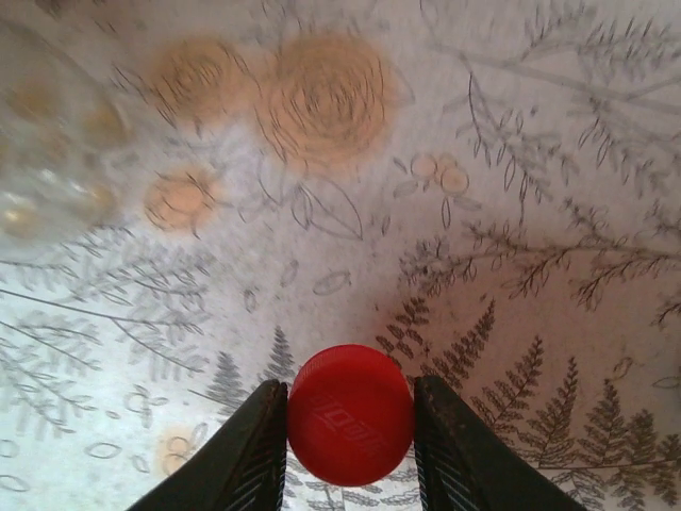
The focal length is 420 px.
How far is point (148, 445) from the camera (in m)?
0.131
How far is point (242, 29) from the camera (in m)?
0.131
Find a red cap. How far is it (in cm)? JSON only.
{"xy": [349, 428], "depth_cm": 8.9}
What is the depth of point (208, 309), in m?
0.131
